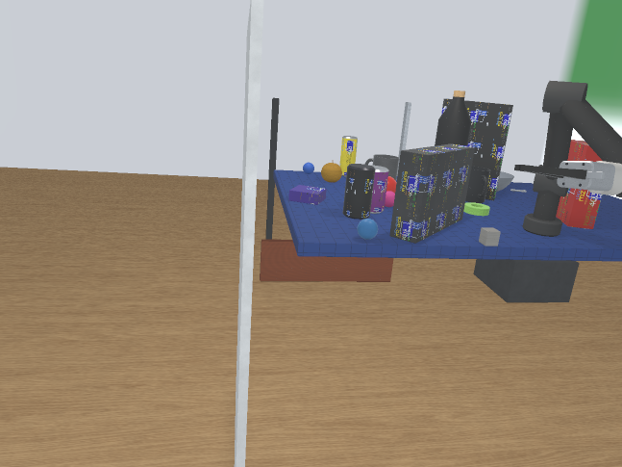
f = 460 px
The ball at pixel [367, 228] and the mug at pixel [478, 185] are 0.6 meters apart.
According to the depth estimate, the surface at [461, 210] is 1.1 meters from the camera.
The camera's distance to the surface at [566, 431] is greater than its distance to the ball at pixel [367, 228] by 0.8 meters.
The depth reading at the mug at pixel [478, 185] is 1.3 meters.
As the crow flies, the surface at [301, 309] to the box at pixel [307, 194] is 1.5 meters.
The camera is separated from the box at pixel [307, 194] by 1.2 meters.
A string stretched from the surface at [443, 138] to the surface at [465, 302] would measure 1.8 meters.
